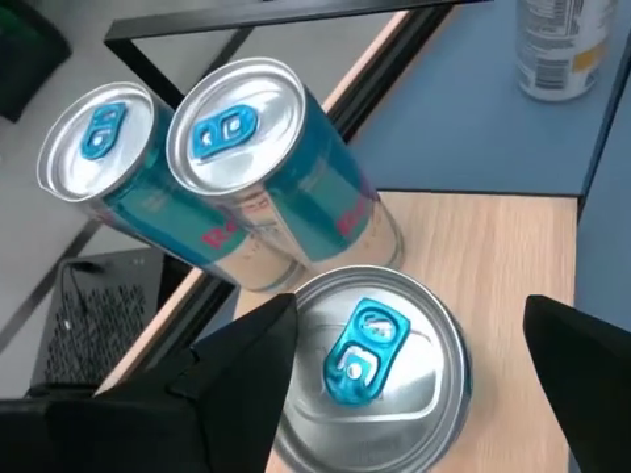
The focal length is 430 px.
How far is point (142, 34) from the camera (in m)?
0.175
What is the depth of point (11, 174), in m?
1.826
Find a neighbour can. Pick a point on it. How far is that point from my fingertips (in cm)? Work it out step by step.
Where the fingertips would meet: pixel (411, 315), depth ≈ 11.0 cm
Neighbour can: pixel (561, 25), depth ≈ 23.9 cm
Ahead = object depth − fingertip depth = 23.9 − 11.0 = 12.9 cm
Right of the fingertips ≈ 9.7 cm
Down from the fingertips ≈ -14.1 cm
Total distance = √(ahead² + right² + down²) = √(12.9² + 9.7² + (-14.1)²) = 21.4 cm
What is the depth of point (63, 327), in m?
0.725
